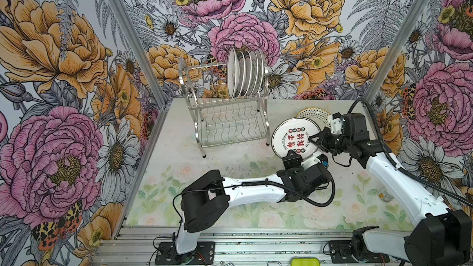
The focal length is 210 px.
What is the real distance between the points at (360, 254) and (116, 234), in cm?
89.6
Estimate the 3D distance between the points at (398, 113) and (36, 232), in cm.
136.3
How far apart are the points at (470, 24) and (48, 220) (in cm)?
137.2
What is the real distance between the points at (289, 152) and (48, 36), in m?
0.805
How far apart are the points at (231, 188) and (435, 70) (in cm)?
86.8
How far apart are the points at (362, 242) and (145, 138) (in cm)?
104.0
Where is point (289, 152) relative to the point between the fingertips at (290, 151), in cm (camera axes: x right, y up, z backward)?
-0.8, -0.5, 1.8
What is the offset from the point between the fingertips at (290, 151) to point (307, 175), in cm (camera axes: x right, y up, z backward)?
1.6, -4.2, 20.4
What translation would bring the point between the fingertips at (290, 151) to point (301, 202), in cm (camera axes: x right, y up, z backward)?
5.1, -21.9, -5.1
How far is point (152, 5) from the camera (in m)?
0.876
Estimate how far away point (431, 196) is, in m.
0.456
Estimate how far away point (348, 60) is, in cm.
107.4
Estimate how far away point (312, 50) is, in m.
1.039
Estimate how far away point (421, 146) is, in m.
0.877
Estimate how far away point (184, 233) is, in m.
0.548
